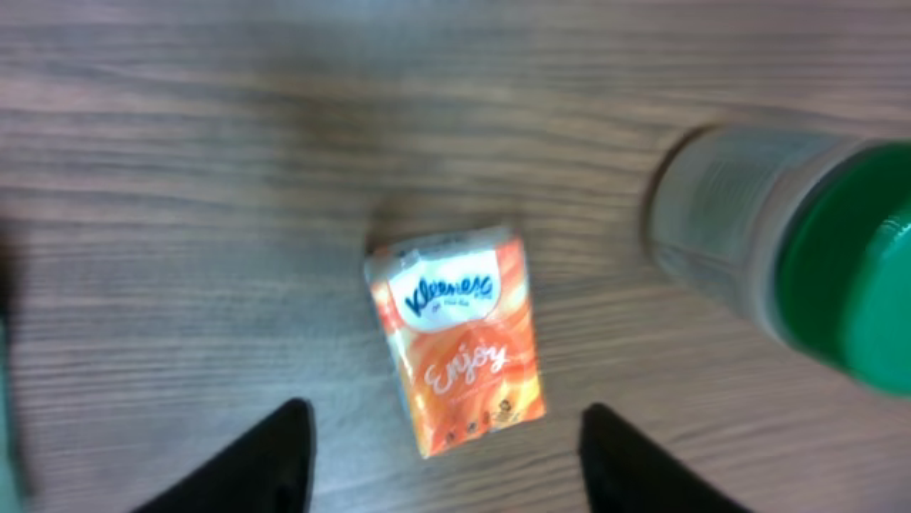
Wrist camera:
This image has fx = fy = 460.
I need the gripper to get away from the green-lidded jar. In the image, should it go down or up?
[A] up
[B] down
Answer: B
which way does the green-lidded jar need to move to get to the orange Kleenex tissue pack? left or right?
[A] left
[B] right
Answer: A
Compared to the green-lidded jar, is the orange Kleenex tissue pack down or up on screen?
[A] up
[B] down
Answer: B
